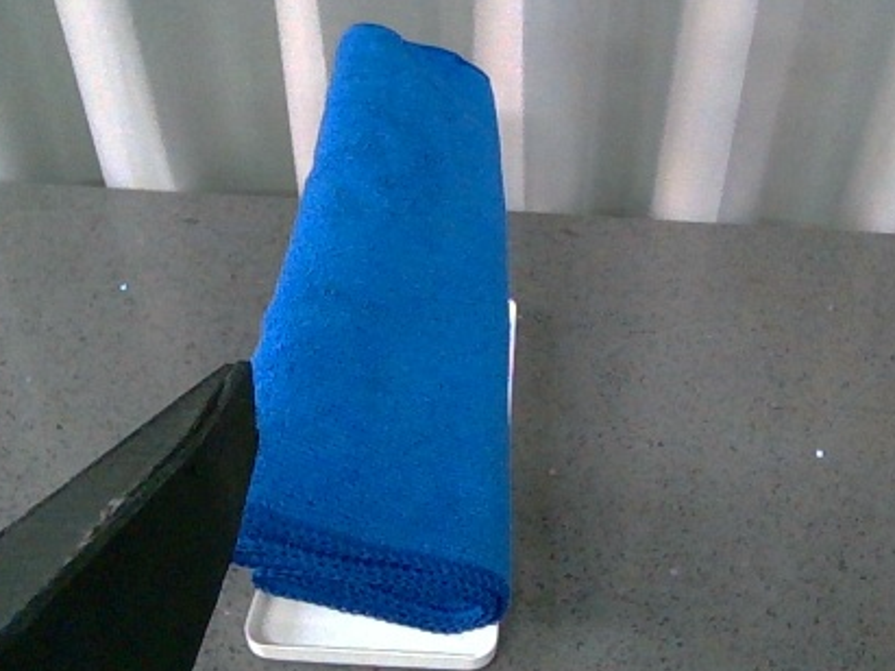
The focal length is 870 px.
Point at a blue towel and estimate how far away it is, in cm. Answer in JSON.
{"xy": [377, 508], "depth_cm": 28.2}
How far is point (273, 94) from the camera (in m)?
0.674
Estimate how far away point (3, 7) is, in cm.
64.5
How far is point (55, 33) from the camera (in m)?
0.643
